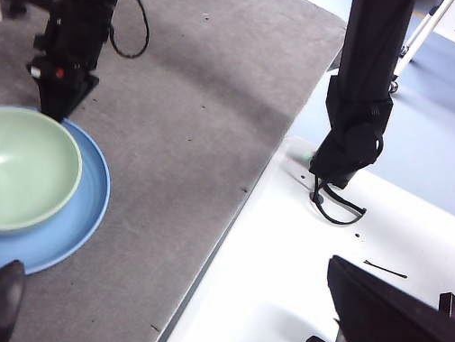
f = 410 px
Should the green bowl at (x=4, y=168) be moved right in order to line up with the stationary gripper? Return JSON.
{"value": true}
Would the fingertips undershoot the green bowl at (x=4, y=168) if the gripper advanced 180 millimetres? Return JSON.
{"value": true}
